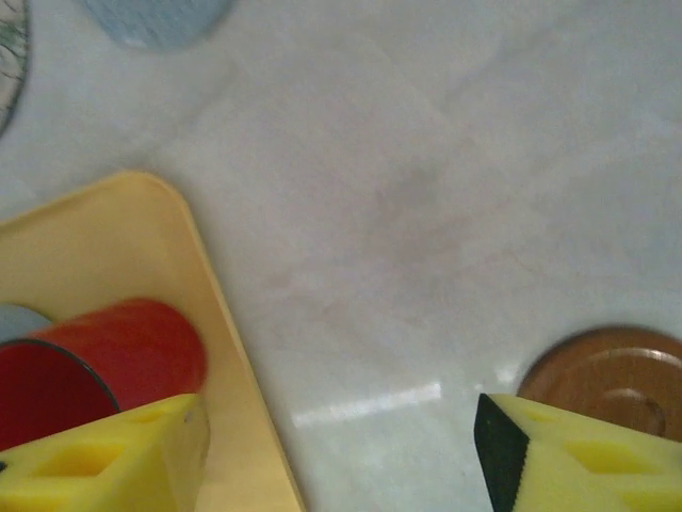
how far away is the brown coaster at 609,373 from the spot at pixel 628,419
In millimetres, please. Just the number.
29
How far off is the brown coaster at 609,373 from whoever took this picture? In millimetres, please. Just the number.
222
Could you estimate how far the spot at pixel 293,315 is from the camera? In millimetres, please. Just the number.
256
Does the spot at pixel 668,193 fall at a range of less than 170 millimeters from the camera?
No
